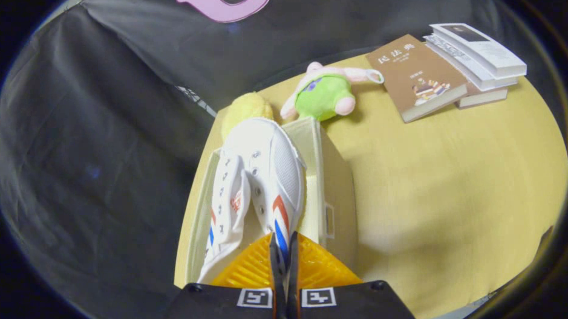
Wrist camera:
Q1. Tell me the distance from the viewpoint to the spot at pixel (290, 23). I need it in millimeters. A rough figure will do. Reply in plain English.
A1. The camera is 532 millimetres from the spot at pixel (290, 23).

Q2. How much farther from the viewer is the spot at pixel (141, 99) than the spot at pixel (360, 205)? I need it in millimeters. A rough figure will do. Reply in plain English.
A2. by 282 millimetres

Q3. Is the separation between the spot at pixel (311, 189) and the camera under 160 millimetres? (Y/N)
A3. N.

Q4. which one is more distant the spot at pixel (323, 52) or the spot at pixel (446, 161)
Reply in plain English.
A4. That's the spot at pixel (323, 52).

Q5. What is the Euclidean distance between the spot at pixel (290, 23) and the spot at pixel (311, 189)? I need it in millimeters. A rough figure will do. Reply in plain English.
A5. Straight line: 630 millimetres.

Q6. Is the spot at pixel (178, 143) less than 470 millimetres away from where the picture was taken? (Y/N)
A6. N.

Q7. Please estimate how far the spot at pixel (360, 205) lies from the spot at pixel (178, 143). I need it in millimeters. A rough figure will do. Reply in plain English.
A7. Close to 738 millimetres.

